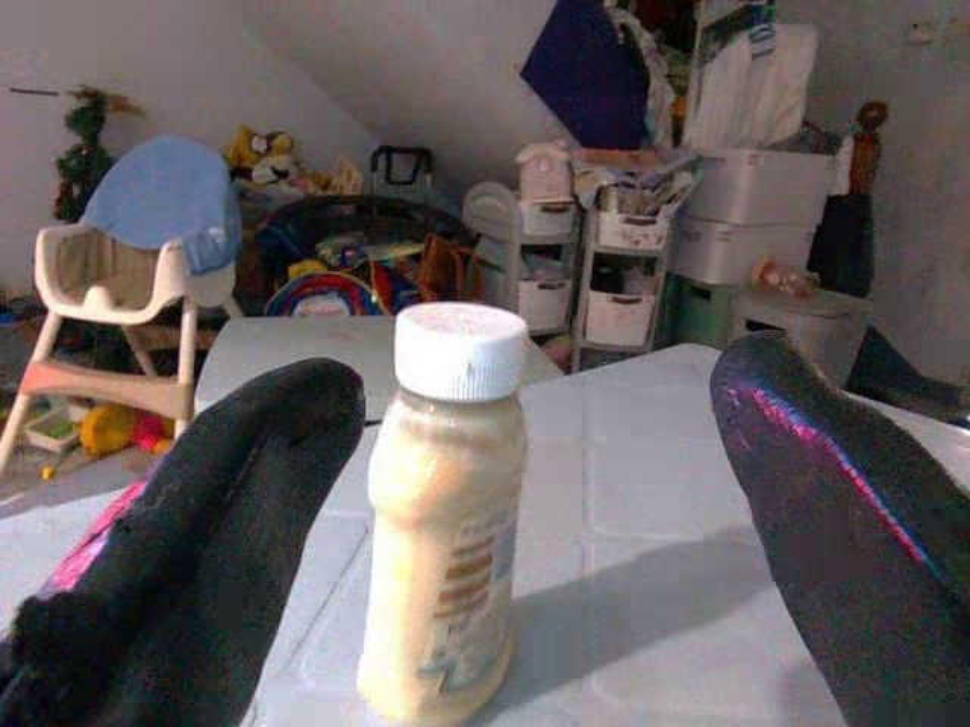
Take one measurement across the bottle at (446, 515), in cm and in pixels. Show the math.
Real size ≈ 4.4 cm
Edge pixels: (373, 510), (516, 520)
Size in the image = √((516 - 373)² + (520 - 510)²) = 143 px
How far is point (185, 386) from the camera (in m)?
1.341
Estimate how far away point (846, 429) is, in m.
0.070
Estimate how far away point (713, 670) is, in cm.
23.9
